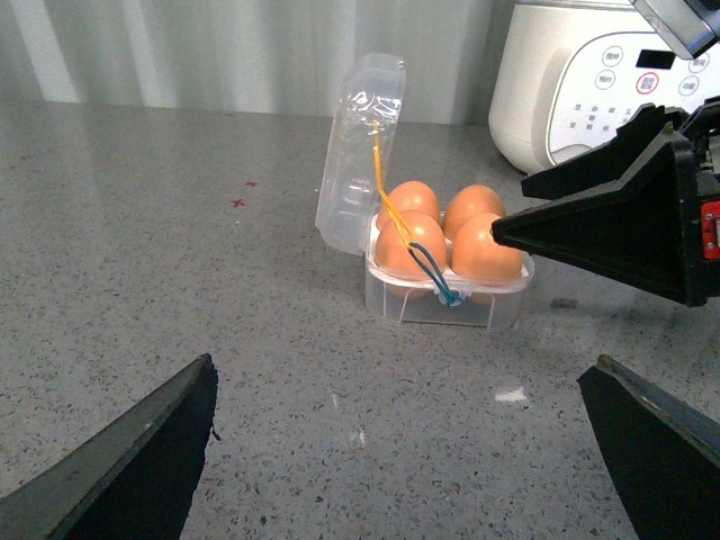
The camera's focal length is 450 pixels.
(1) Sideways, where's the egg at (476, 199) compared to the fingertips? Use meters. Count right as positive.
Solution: 0.068
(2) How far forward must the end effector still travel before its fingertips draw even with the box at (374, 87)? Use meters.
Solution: 0.147
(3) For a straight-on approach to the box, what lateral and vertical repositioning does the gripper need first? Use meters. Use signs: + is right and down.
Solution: [-0.002, -0.042]
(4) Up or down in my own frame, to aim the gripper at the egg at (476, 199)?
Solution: down
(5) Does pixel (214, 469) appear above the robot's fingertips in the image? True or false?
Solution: false
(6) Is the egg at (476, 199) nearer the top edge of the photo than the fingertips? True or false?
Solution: true
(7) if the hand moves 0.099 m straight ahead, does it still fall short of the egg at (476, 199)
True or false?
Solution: true
